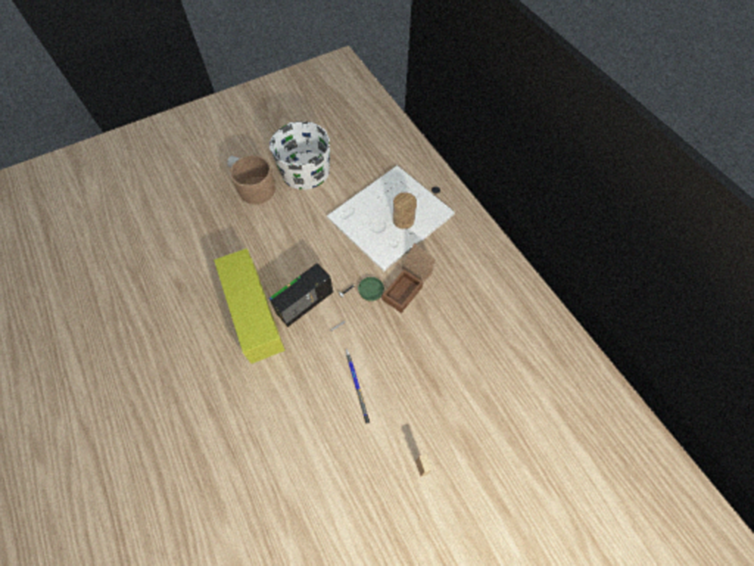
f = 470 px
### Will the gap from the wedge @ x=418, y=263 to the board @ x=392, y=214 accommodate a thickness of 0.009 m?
Yes

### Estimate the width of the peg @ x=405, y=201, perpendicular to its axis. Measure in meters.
0.047

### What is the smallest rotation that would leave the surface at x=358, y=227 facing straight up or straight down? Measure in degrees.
0

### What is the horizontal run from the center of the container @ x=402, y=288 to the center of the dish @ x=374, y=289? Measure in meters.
0.061

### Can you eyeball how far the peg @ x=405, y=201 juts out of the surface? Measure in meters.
0.063

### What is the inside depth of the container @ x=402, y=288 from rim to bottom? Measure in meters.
0.018

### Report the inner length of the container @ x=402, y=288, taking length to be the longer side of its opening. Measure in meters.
0.061

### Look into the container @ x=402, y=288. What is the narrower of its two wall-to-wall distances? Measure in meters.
0.037

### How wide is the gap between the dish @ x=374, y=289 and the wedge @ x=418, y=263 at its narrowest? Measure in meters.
0.054

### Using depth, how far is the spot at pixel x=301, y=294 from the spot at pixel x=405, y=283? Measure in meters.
0.209

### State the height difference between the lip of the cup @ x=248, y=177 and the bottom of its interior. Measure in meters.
0.060

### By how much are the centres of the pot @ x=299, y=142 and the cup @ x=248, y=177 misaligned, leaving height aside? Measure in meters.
0.116

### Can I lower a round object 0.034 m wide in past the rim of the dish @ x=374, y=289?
Yes

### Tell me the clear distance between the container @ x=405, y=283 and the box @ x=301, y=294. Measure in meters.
0.096

